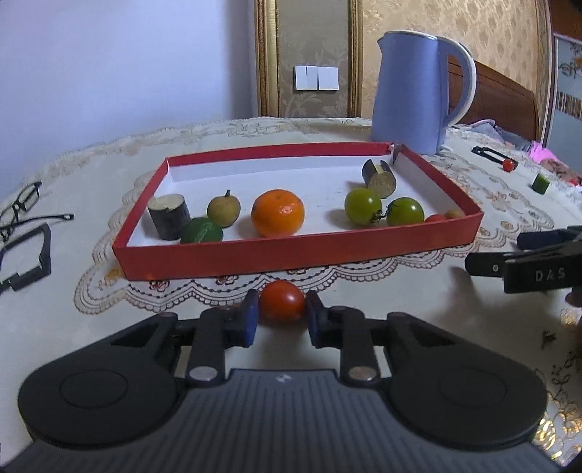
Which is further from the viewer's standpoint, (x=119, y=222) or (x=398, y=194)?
(x=398, y=194)

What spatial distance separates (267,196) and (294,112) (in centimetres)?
77.5

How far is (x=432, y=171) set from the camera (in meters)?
0.281

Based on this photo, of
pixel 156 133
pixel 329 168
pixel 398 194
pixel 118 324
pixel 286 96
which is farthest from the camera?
pixel 286 96

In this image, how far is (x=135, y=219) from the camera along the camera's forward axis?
20.6cm

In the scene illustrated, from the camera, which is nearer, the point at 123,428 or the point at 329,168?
the point at 123,428

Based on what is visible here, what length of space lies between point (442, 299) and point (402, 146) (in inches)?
9.63

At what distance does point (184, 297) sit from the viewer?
171 mm

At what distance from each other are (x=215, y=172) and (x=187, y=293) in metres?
0.189

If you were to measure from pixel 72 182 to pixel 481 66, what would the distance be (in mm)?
1864

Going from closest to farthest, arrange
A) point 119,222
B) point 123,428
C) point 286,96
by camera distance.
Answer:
point 123,428, point 119,222, point 286,96

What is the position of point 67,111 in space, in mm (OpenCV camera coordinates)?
(-755, -417, 650)

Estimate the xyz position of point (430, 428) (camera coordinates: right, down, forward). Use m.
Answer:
(0.029, 0.040, 0.037)

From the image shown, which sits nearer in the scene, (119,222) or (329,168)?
(119,222)

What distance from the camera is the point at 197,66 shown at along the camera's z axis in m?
0.765

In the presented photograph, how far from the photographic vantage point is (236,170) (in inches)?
12.87

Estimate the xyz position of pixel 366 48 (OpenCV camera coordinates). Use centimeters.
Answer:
(33.2, -72.5, 86.8)

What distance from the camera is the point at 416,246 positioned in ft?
0.656

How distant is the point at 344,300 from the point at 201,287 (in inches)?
3.86

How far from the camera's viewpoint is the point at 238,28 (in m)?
0.733

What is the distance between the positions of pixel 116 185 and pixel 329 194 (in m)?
0.295

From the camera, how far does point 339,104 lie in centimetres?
92.2

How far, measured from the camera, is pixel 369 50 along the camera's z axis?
0.875m
